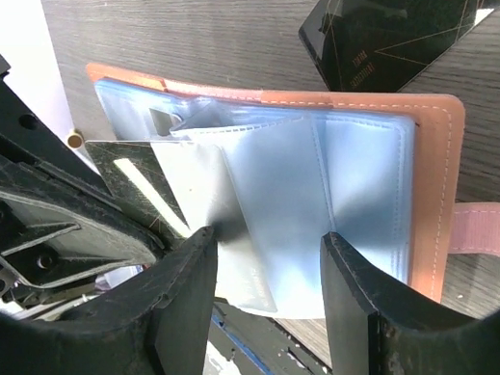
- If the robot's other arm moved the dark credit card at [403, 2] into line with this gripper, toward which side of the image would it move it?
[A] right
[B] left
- [B] left
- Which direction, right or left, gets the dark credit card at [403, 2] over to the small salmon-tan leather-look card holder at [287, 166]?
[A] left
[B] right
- [A] left
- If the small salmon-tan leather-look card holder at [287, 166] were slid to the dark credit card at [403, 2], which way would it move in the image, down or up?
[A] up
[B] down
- [A] up
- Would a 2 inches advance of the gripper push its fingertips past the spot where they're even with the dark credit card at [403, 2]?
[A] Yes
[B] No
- [B] No
